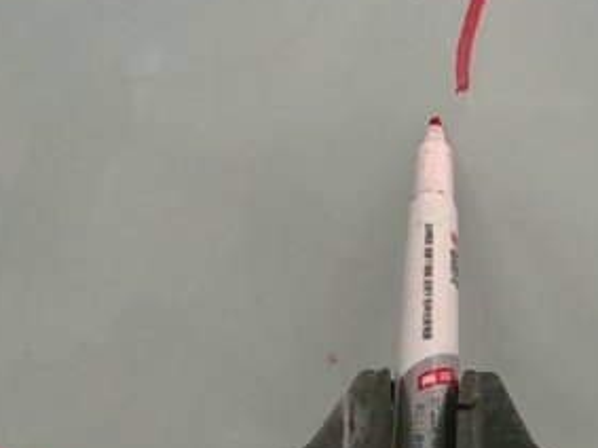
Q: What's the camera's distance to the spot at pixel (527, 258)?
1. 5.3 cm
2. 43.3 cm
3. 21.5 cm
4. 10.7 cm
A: 3
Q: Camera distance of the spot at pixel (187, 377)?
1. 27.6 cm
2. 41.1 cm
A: 1
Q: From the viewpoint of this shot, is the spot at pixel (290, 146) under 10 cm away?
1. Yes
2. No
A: 2
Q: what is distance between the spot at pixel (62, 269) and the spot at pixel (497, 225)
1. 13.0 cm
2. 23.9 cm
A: 1
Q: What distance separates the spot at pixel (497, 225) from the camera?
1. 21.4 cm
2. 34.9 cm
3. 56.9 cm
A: 1
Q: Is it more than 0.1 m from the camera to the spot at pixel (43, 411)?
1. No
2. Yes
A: 2
